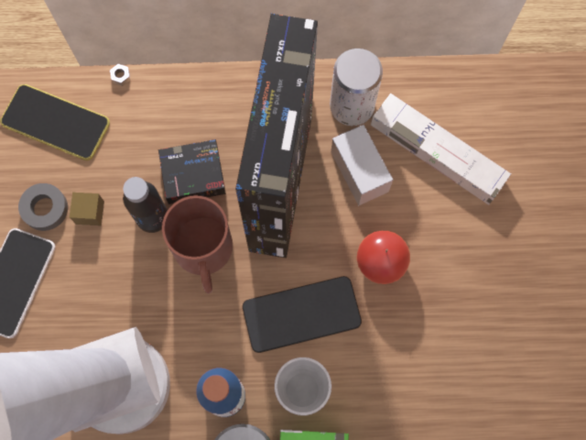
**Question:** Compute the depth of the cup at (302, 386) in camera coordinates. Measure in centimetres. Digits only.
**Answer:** 110.6

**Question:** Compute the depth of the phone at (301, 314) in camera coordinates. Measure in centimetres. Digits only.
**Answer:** 112.8

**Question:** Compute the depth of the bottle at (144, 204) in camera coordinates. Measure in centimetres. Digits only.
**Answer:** 106.3

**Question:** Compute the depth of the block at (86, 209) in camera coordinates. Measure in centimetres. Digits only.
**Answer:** 113.7

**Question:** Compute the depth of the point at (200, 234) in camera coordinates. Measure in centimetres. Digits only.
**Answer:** 116.2

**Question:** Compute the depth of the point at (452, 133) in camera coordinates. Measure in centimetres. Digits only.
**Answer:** 120.8

